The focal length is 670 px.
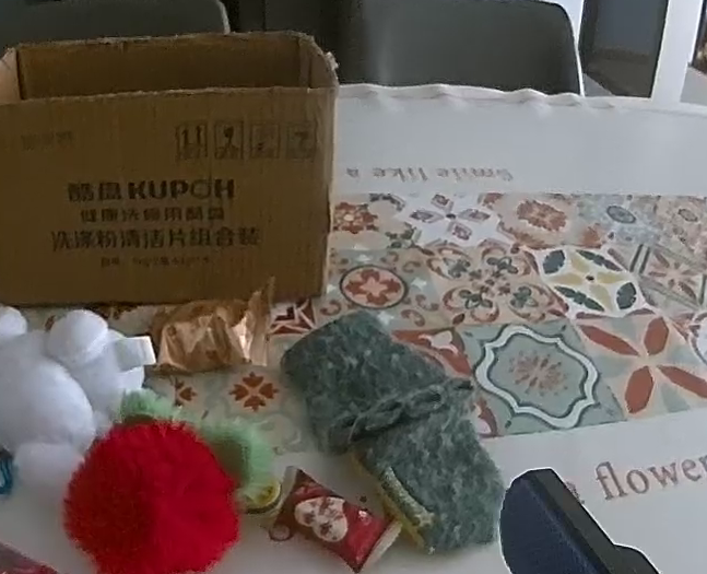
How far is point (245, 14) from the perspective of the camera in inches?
70.22

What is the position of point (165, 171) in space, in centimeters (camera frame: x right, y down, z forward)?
(-11.1, -7.0, 38.7)

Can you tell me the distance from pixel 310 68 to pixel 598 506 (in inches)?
13.97

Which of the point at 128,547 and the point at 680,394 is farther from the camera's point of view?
the point at 680,394

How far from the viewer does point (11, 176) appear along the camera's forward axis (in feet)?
1.20

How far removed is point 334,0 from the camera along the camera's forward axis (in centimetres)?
170.4

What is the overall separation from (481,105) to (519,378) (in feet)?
1.65

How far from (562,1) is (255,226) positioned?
5.177 feet

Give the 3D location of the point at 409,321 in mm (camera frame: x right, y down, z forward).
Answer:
(38, 24, 460)

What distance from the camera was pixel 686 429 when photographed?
39.5 centimetres

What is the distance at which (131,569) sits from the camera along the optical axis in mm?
251

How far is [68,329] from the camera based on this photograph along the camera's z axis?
32.6 cm

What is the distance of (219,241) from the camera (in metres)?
0.42

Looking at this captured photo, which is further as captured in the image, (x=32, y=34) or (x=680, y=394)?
(x=32, y=34)

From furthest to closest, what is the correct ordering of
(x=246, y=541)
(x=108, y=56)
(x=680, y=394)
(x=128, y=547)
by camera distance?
(x=108, y=56) → (x=680, y=394) → (x=246, y=541) → (x=128, y=547)

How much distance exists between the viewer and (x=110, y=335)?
1.117 ft

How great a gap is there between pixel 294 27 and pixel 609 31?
226.1 cm

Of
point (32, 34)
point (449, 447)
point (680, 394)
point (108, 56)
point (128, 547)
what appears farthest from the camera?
point (32, 34)

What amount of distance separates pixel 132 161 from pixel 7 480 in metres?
0.20

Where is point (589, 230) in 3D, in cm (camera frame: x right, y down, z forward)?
(21.9, -5.1, 59.3)

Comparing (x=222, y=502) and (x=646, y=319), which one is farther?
(x=646, y=319)

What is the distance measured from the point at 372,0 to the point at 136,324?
2.134 feet

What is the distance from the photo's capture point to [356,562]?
29.3 cm
